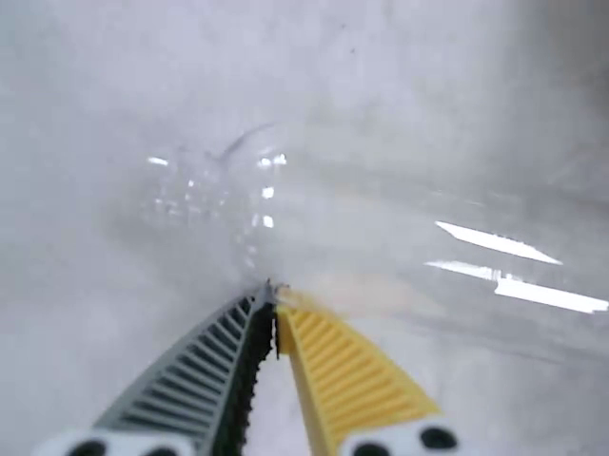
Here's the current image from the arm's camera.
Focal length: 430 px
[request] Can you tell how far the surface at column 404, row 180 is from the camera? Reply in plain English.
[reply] The distance between the lens and the surface at column 404, row 180 is 12.2 centimetres.
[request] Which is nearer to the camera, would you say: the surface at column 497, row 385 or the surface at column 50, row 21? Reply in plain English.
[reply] Comparing the surface at column 497, row 385 with the surface at column 50, row 21, the nearer to the camera is the surface at column 50, row 21.
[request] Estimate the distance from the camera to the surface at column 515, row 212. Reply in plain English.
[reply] Seen from the camera, the surface at column 515, row 212 lies at a depth of 12.4 centimetres.
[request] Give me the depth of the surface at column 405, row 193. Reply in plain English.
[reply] The camera is separated from the surface at column 405, row 193 by 12.3 centimetres.
